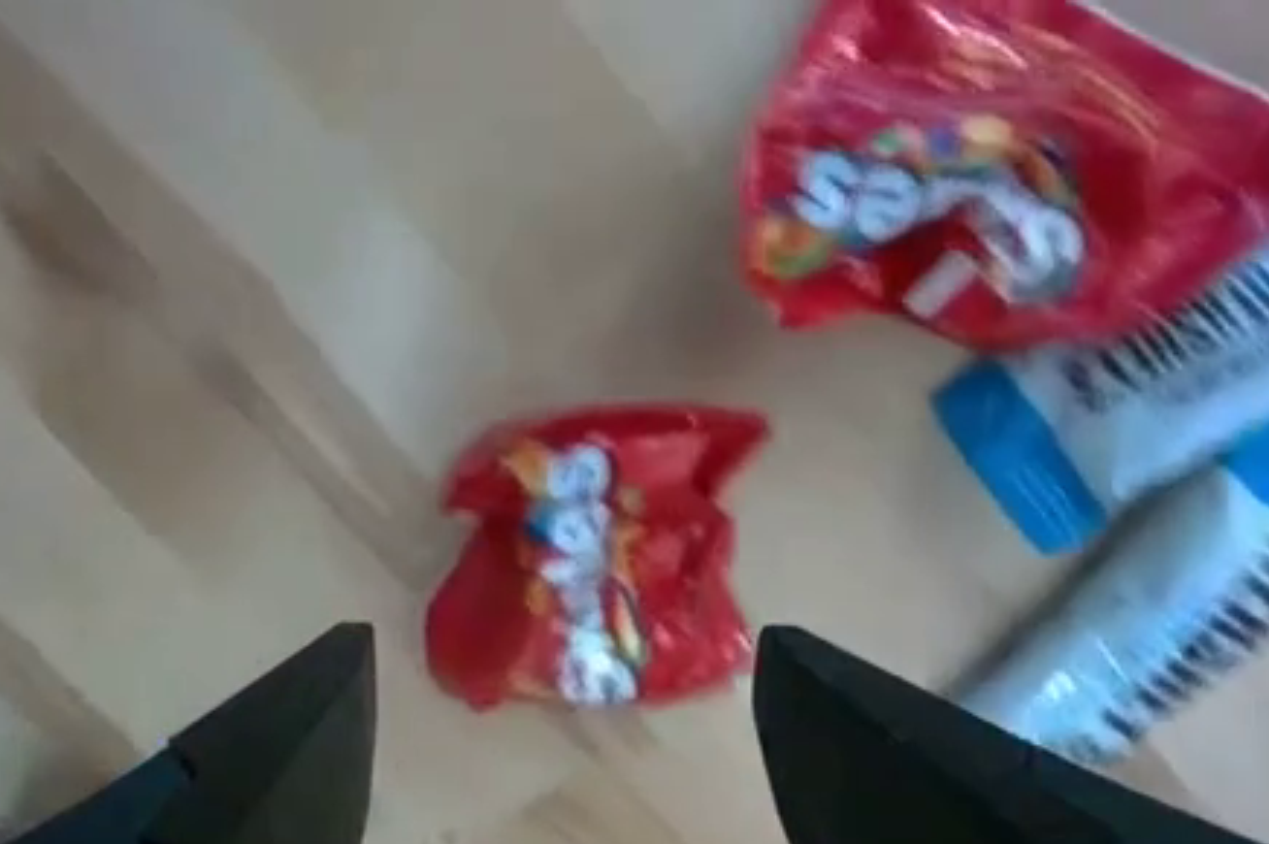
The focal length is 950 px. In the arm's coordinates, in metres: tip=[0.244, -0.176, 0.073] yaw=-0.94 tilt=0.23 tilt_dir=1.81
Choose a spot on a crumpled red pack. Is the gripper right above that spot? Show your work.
Crumpled red pack: at (589, 551)
Going straight down, the gripper lands at: (635, 530)
Gap right in the image ≈ -0.007 m
Gap up in the image ≈ -0.003 m
Image right, in the arm's axes = (cos(yaw), sin(yaw)) = (cos(-0.94), sin(-0.94)) = (0.590, -0.808)
Image up, in the arm's axes = (-sin(yaw), cos(yaw)) = (0.808, 0.590)
Move = gap right * image right + gap up * image up = -0.007 * (0.590, -0.808) + (-0.003) * (0.808, 0.590) = (-0.007, 0.004) m
New position = tip + move = (0.244, -0.176) + (-0.007, 0.004) = (0.237, -0.172) m
Distance to move = sqrt((-0.007)^2 + 0.004^2) = 0.008 m
Lined up (within 0.02 m)? 0.008 < 0.02, so yes
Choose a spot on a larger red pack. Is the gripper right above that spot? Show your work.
Larger red pack: at (1005, 176)
Going straight down, the gripper lands at: (635, 530)
Gap right in the image ≈ 0.054 m
Gap up in the image ≈ 0.058 m
Image right, in the arm's axes = (cos(yaw), sin(yaw)) = (cos(-0.94), sin(-0.94)) = (0.590, -0.808)
Image up, in the arm's axes = (-sin(yaw), cos(yaw)) = (0.808, 0.590)
Move = gap right * image right + gap up * image up = 0.054 * (0.590, -0.808) + 0.058 * (0.808, 0.590) = (0.079, -0.009) m
New position = tip + move = (0.244, -0.176) + (0.079, -0.009) = (0.323, -0.185) m
Distance to move = sqrt(0.079^2 + (-0.009)^2) = 0.080 m
Lined up (within 0.02 m)? 0.080 >= 0.02, so no
